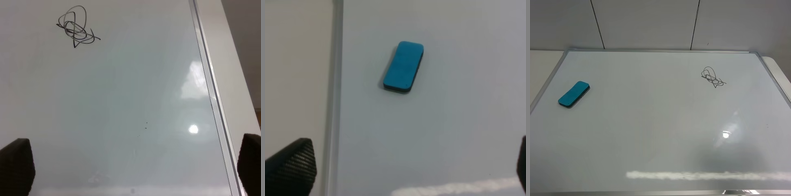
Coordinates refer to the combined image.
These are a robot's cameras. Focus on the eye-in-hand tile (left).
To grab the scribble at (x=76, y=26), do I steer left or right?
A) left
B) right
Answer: A) left
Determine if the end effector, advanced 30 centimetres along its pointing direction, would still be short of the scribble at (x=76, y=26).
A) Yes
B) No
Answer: A) Yes
